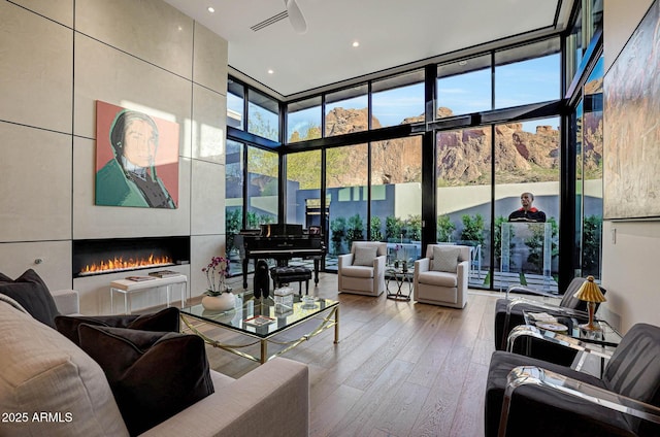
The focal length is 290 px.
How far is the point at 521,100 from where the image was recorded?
16.3 ft

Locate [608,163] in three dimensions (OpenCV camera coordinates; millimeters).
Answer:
(2214, -438, 2330)

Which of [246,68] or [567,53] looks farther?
[246,68]

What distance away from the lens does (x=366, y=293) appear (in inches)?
193

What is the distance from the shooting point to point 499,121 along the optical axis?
5082mm

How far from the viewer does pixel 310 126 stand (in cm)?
712

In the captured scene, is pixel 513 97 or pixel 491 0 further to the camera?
pixel 513 97

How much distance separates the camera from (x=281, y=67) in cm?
584

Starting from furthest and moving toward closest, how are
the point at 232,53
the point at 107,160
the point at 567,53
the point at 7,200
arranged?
the point at 232,53 > the point at 567,53 > the point at 107,160 > the point at 7,200

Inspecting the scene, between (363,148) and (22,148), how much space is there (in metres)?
5.32

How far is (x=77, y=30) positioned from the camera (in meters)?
3.40

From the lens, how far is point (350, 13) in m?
4.25

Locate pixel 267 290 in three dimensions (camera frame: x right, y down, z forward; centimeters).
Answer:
(-69, 79, 323)

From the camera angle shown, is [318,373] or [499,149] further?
[499,149]

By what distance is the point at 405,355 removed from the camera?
2.82 metres

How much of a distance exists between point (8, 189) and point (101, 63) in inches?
70.3

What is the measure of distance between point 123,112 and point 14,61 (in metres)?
1.00

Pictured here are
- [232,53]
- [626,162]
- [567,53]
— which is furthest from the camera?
[232,53]

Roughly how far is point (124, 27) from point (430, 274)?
17.6 feet

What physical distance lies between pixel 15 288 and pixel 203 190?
10.9 feet

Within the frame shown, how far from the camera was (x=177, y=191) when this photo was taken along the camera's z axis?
4.43 metres

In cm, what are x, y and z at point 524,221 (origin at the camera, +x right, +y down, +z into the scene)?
(328, 4, 495)

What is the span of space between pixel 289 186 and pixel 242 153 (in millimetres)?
1487
